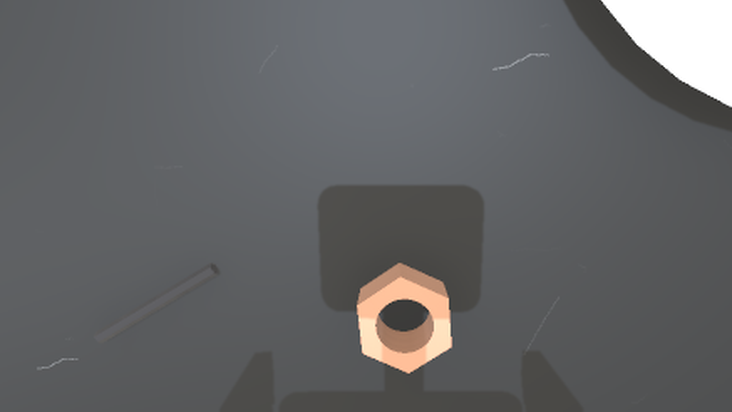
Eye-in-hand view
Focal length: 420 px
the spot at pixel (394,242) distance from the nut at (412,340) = 3.8 cm
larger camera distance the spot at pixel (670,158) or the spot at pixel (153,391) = The spot at pixel (153,391)
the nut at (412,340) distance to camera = 15.6 cm
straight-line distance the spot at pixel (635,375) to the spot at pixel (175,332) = 18.7 cm
